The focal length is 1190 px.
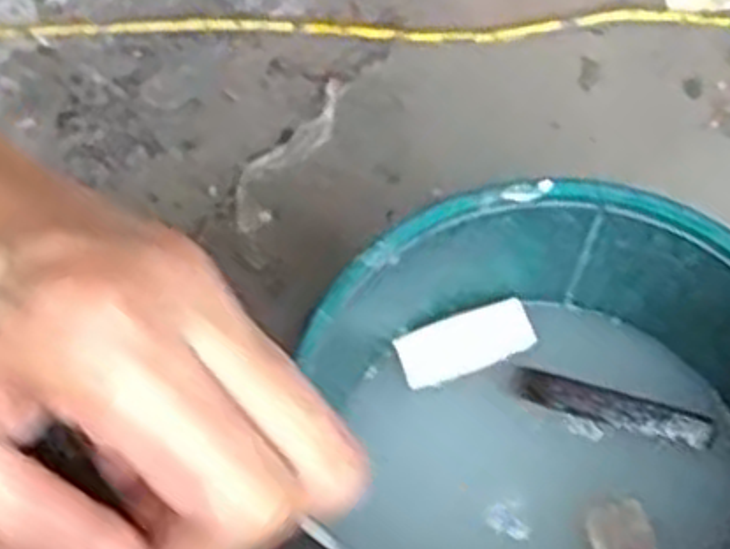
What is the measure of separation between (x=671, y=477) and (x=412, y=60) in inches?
20.49

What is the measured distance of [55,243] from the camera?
0.717ft

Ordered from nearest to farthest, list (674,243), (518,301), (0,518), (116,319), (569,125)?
1. (116,319)
2. (0,518)
3. (674,243)
4. (518,301)
5. (569,125)

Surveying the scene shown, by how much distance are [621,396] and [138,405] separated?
58.9 cm

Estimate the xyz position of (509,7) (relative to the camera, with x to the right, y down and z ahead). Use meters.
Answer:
(0.139, -0.255, 1.150)

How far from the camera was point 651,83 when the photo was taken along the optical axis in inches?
43.83

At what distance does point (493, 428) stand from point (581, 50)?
49.4cm

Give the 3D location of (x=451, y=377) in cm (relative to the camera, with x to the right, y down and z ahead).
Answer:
(5.6, 6.7, 76.9)

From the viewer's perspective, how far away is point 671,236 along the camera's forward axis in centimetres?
68.8

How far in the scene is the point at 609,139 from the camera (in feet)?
3.554

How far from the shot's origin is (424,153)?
1.092 meters

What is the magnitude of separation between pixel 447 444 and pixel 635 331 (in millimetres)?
145

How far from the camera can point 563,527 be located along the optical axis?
0.725 metres

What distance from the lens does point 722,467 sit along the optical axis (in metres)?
0.740

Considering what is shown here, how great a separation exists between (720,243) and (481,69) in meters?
0.480

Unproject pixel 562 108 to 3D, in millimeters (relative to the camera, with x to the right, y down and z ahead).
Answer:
(181, -152, 1095)

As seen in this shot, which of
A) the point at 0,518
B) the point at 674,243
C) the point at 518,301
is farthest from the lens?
the point at 518,301

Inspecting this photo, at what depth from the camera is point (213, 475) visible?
0.218 metres

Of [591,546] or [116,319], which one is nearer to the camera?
[116,319]

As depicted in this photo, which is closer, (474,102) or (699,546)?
(699,546)

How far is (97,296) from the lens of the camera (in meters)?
0.212

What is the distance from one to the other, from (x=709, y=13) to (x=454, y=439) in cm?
59.9

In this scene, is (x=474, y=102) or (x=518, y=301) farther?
(x=474, y=102)
